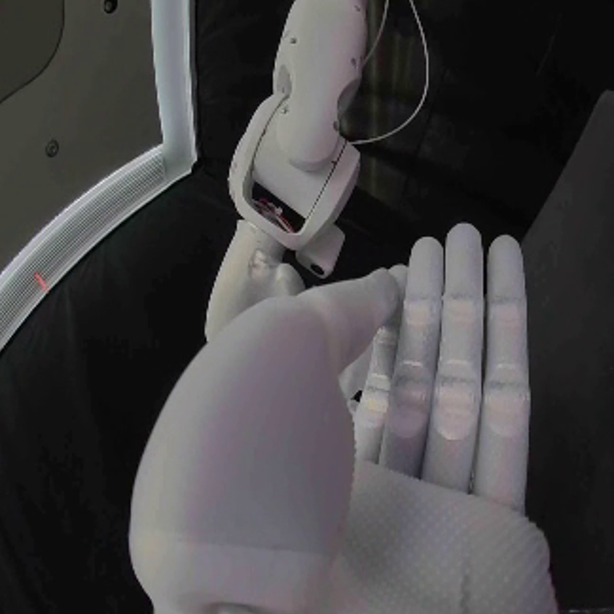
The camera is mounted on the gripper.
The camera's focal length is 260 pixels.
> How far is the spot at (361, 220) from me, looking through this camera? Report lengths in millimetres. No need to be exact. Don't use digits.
One thousand one hundred seventy-three millimetres.
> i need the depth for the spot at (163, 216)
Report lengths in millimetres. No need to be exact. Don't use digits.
One thousand two hundred fifty-one millimetres.
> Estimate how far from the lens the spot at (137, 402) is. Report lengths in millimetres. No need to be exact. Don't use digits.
Seven hundred forty-three millimetres.
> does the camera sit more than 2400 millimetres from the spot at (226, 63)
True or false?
False.
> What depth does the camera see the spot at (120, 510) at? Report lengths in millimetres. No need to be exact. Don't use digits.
Five hundred fifty-four millimetres.
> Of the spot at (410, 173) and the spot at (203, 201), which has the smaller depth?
The spot at (410, 173).
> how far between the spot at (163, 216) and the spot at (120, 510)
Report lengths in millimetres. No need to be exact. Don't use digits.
One thousand one hundred twenty-seven millimetres.
